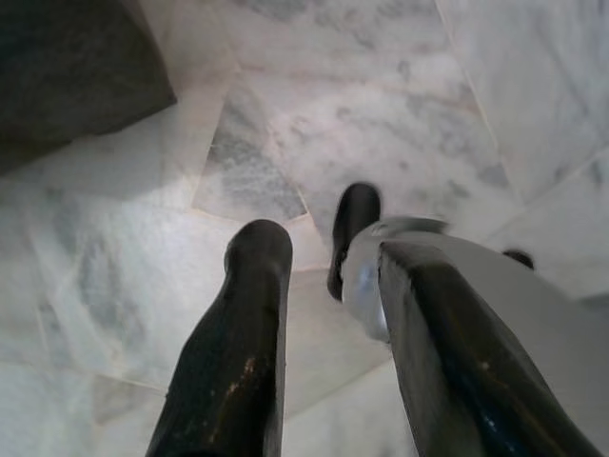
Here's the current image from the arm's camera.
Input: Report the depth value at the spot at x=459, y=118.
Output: About 601 millimeters.
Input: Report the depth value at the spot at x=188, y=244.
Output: About 639 millimeters.
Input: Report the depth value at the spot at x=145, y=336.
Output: About 656 millimeters.
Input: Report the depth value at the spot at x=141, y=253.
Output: About 643 millimeters.
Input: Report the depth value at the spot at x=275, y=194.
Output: About 625 millimeters.
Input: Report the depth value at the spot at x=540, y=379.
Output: About 61 millimeters.
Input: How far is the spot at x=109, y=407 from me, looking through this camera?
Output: About 669 millimeters.
